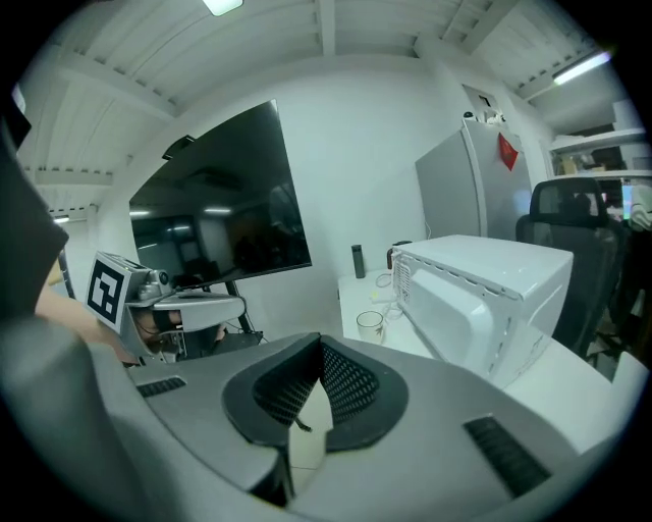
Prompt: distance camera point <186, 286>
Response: 66.9 cm.

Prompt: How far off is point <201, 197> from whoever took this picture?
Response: 54.7 cm.

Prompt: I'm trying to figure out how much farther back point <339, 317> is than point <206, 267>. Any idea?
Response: 55.6 cm.

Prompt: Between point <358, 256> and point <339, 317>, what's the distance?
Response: 53.6 cm.

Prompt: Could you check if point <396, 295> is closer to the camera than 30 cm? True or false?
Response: False.

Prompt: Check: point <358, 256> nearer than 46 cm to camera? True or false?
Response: False.

